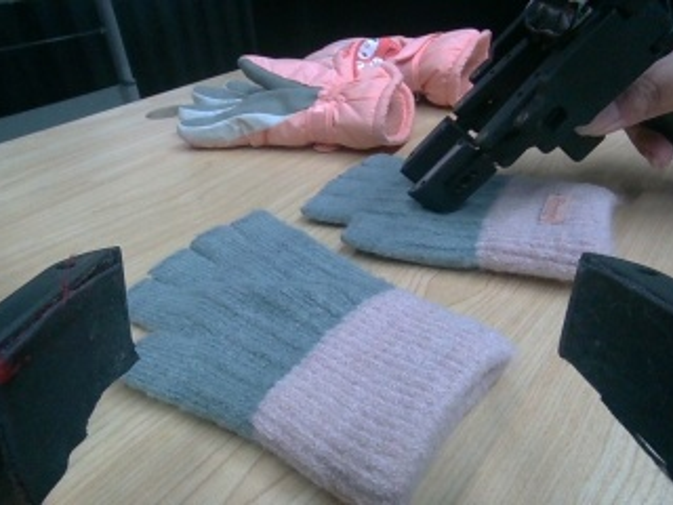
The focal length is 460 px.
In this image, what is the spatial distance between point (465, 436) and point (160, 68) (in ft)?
8.483

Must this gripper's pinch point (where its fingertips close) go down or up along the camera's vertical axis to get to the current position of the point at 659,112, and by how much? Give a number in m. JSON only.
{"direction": "up", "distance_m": 0.070}

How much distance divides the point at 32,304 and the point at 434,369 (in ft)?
0.370

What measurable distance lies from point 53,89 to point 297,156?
2.278 metres

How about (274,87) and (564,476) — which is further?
(274,87)

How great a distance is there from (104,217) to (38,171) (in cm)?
13.7

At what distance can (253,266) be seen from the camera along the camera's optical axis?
217 mm

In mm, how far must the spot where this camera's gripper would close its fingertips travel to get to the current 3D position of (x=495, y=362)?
68

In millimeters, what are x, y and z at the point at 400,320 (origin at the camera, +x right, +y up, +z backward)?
(23, -25, -171)

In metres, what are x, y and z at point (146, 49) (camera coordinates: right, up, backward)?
(-0.962, 1.026, -2.230)

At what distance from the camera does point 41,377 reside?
6.2 cm

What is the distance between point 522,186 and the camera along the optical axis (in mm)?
260

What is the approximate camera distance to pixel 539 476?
13.8 centimetres

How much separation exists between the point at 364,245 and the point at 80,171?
26.9 centimetres

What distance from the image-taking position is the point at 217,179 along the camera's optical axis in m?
0.327

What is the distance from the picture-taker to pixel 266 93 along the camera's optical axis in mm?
364

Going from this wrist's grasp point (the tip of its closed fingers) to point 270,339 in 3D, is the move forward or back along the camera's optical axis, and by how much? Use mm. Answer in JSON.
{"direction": "forward", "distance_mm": 61}

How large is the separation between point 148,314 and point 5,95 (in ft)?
7.729

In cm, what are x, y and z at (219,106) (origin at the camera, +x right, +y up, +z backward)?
(-10.3, 12.9, -39.6)

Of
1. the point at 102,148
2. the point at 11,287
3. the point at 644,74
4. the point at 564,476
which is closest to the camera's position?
the point at 564,476

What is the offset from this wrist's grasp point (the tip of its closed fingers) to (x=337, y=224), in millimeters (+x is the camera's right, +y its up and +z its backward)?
(-1, 24, -148)

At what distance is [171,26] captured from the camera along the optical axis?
227.0 centimetres

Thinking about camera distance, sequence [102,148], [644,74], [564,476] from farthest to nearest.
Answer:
[102,148] → [644,74] → [564,476]

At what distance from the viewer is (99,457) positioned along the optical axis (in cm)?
14.6

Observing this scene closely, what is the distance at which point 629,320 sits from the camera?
0.080m

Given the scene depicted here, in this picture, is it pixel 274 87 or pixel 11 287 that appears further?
pixel 274 87
